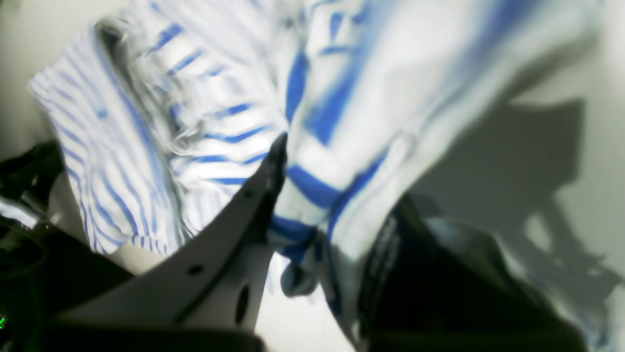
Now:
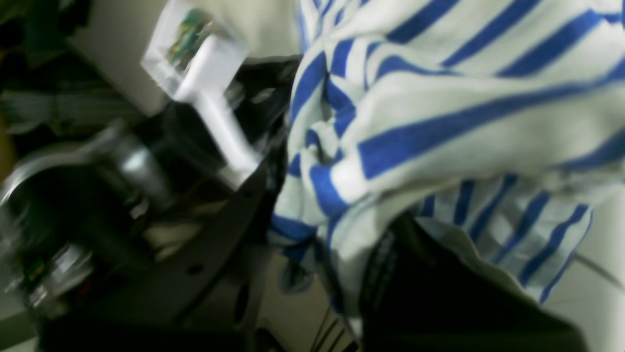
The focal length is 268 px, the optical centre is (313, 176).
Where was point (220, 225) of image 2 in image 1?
on the gripper
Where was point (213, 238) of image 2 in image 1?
on the gripper
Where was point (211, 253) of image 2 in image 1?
on the gripper
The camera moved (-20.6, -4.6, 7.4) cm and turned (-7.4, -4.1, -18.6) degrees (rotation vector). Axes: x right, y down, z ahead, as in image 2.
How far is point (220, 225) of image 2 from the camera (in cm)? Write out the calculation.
Match in image 1: it moves with the camera, so can't triangulate
Estimated depth ≈ 7.2 cm
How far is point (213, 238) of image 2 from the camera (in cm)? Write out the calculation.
Match in image 1: it moves with the camera, so can't triangulate
Estimated depth ≈ 6.7 cm
